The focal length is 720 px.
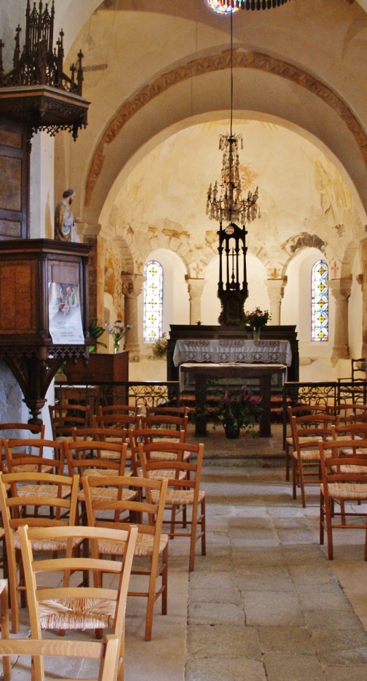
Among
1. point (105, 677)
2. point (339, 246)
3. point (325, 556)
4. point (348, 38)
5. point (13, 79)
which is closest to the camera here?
point (105, 677)

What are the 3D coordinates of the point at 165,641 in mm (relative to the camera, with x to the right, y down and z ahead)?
(-95, 1569, 3806)

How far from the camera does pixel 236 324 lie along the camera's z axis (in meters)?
16.1

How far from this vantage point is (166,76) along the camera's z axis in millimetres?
14625

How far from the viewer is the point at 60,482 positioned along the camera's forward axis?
382 cm

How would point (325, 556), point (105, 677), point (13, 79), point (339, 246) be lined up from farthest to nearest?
point (339, 246) > point (13, 79) > point (325, 556) > point (105, 677)

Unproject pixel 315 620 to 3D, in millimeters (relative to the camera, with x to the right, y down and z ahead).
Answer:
(746, 1576, 4091)

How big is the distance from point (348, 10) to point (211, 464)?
9.23m

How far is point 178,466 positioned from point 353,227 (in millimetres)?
14648

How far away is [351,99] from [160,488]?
1203 centimetres

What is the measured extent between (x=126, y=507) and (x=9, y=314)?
3.92 metres

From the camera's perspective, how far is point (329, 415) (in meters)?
7.28

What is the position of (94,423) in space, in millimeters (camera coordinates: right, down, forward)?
(-883, 818, 7156)

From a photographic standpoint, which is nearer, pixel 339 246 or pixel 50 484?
pixel 50 484

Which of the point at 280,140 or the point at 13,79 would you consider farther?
the point at 280,140

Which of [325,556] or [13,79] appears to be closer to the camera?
[325,556]

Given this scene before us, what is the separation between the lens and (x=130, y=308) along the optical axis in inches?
838

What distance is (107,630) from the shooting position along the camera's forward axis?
10.8 feet

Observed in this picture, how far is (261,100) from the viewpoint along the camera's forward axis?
53.0ft

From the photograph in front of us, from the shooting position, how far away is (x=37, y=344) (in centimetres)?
692

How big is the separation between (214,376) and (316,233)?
11780 millimetres

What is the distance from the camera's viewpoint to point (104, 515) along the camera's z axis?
6.73 metres

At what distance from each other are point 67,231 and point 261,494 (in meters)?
4.63
